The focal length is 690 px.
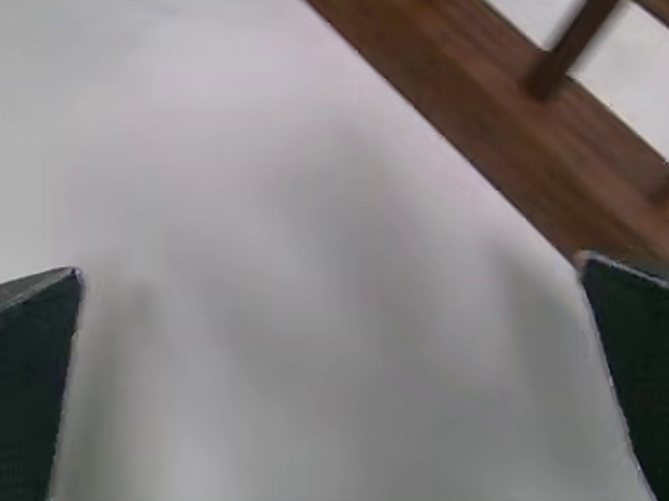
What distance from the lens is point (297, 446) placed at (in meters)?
0.12

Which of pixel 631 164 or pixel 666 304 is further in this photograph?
pixel 631 164

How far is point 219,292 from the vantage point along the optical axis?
125mm

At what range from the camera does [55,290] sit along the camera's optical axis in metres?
0.09

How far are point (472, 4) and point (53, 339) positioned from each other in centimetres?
12.8

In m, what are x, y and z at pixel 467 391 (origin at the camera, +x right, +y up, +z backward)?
(0.023, -0.025, -0.126)

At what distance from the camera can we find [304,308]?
128 millimetres

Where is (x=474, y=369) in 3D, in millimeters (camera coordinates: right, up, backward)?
(25, -22, -129)

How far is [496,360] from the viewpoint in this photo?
0.431 ft

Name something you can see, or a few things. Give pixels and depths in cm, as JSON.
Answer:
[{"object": "rack", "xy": [521, 131], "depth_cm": 15.0}]

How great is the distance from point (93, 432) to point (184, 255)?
0.04m

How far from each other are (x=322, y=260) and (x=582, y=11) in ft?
0.24

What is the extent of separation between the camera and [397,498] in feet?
0.37

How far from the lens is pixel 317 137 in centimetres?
15.5

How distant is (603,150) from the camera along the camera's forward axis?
0.15m

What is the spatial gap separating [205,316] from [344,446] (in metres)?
0.03
